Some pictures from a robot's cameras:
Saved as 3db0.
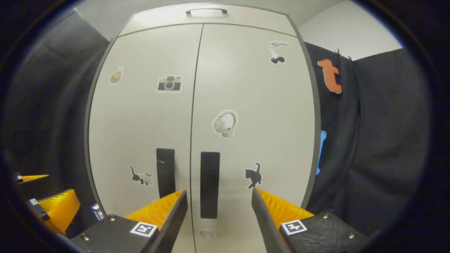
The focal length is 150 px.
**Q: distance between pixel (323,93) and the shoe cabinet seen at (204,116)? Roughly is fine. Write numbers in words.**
Twenty-eight inches.

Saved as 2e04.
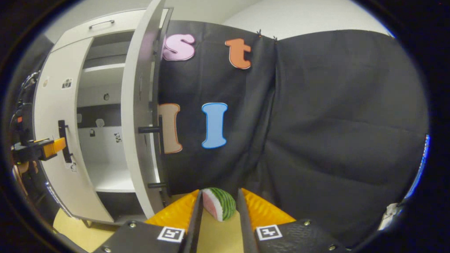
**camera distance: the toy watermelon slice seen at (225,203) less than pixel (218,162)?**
Yes.

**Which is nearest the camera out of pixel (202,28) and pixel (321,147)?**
Pixel (321,147).

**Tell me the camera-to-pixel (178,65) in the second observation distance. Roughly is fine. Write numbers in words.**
Twenty-five inches.

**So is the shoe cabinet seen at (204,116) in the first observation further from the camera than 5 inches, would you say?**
Yes.

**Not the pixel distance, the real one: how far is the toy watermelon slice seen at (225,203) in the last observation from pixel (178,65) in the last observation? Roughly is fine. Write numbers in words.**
Thirty-two inches.

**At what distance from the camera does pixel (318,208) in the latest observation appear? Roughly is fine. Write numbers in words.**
Nineteen inches.

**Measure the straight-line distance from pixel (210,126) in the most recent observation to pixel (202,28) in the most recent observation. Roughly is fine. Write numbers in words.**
Twenty-eight inches.

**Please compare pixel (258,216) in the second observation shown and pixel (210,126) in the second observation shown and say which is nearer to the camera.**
Pixel (258,216) in the second observation shown.

